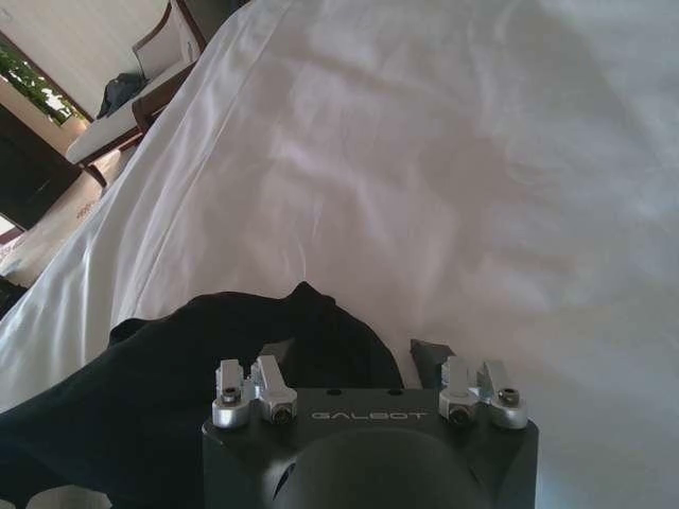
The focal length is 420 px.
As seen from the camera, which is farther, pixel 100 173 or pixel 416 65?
pixel 100 173

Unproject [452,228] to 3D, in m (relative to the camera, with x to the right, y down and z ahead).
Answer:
(0.069, -0.017, 0.246)

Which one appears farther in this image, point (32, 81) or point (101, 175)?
point (32, 81)

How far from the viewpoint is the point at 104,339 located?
0.376 meters

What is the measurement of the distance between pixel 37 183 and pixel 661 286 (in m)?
5.124

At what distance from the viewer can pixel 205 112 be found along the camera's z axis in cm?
66.8

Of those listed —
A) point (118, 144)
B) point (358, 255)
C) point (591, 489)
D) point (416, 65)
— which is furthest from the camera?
point (118, 144)

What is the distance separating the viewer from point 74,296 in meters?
0.466

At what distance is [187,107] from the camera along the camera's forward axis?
2.716 feet

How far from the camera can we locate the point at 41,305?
19.43 inches

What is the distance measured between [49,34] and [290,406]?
4.451 m

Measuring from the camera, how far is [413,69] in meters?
0.380

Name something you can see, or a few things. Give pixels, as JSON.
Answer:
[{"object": "black fabric", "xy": [245, 339]}]

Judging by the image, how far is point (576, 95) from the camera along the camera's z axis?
0.851 feet

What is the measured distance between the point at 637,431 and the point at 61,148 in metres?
5.566

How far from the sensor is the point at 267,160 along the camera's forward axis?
0.427 metres

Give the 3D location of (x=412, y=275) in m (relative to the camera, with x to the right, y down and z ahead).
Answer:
(0.044, 0.011, 0.241)

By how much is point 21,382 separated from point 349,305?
1.183 feet
